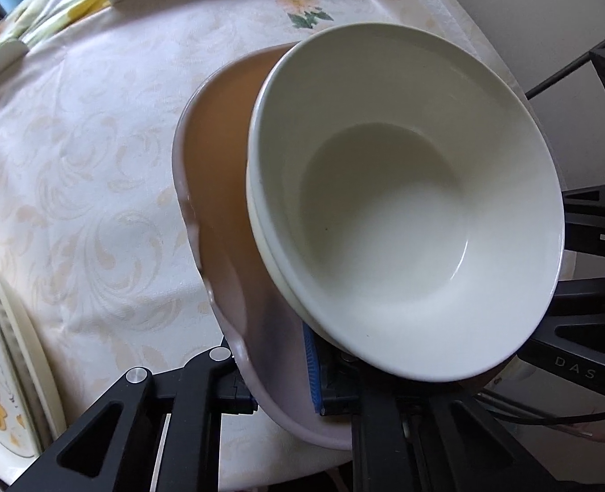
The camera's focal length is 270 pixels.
- The point at column 110, row 62 — depth in centimetres? A rough figure will do. Reply in plain English.
- 13 cm.
- Say the depth of the point at column 476, row 349. Measure in centimetres. A rough figure will do. Reply in plain English.
- Looks like 7 cm.
- For the log: distance between the point at column 110, row 62 and the point at column 125, row 396 in centimetres? A rough figure will do. Reply in plain English.
- Just about 21 cm.
- Is the distance from the camera to the point at column 154, row 49 smaller than the distance from the camera to the point at column 469, row 209? Return a boolean.
- false
- Is the gap between the camera and the point at column 125, row 396 smaller than 4 cm? Return a boolean.
- false
- what is distance of the point at column 152, row 107 to the camera
Measure in centimetres. A rough figure will do. Reply in plain English.
- Close to 13 cm.
